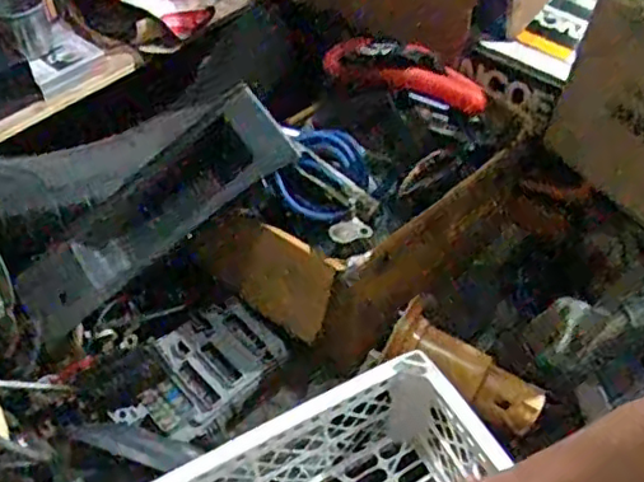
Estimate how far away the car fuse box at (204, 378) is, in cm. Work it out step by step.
Opposite edges: (253, 312), (155, 424)
Physical size ≈ 15.6 cm
Size in pixels = √((253 − 155)² + (424 − 312)²) = 149 px
Focal length ≈ 720 px
Depth = focal length × physical size / size in pixels = 720 × 15.6 / 149 = 75.4 cm
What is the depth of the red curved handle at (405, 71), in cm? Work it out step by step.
Opposite edges: (324, 54), (486, 96)
Physical size ≈ 18.3 cm
Size in pixels = √((486 − 324)² + (96 − 54)²) = 167 px
Depth = focal length × physical size / size in pixels = 720 × 18.3 / 167 = 78.9 cm
